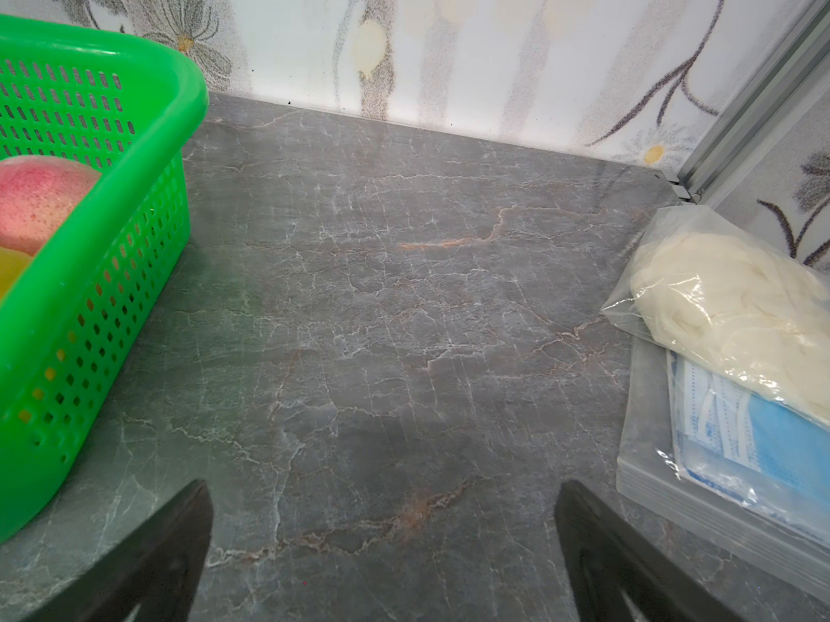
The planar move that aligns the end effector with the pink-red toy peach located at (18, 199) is 16 cm left and 6 cm up.
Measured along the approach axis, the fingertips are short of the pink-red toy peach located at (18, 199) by 9 cm.
